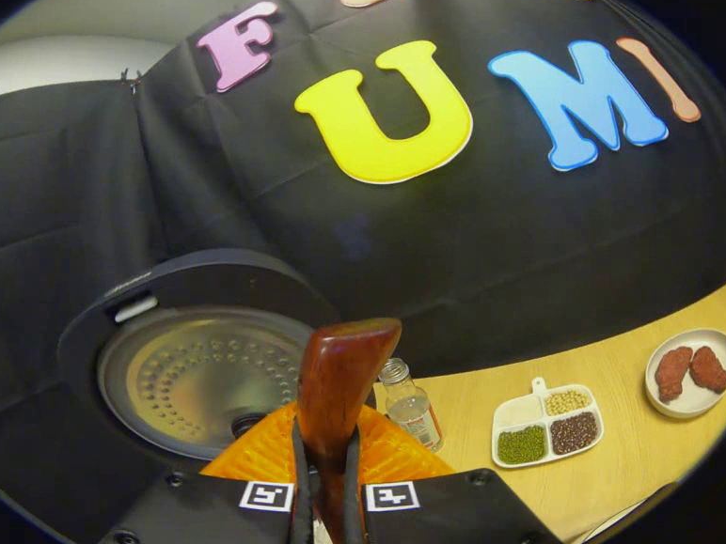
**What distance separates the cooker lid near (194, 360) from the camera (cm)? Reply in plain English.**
The depth is 16.4 cm.

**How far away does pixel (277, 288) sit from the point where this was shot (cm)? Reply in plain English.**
Looks like 15.5 cm.

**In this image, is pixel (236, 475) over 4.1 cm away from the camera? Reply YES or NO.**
YES

